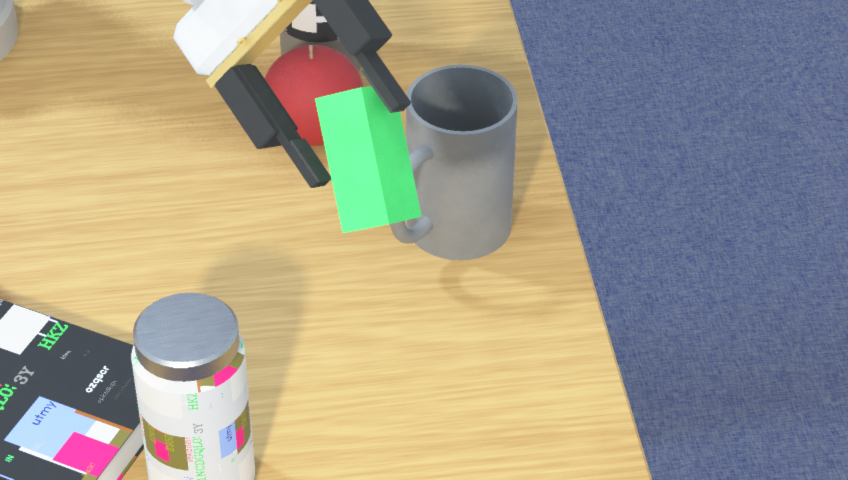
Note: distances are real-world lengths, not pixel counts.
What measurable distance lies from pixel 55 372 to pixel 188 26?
10.52 inches

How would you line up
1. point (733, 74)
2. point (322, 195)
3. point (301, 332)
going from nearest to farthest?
point (301, 332) < point (322, 195) < point (733, 74)

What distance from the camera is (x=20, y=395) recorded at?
44.98 inches

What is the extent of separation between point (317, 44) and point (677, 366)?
3.724 ft

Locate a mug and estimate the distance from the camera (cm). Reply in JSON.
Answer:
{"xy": [461, 161], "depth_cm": 120.8}

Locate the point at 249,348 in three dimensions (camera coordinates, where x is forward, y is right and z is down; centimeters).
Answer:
(120.6, -11.0, 6.8)

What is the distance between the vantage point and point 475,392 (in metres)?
1.179

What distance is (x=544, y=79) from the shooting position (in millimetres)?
2822

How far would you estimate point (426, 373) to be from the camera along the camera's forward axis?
1191 mm

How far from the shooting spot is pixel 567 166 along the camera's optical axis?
2678mm

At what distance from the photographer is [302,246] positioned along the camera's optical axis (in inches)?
50.20

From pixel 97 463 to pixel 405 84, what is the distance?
0.422 metres

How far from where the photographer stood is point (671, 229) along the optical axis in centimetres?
258.3

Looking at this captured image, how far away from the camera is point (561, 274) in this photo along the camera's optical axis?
4.123 ft

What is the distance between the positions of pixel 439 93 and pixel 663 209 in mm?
1397

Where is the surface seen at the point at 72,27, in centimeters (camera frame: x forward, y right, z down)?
(145.2, -26.6, -16.1)

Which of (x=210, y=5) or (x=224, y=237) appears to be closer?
(x=210, y=5)

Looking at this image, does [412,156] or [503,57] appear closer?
[412,156]
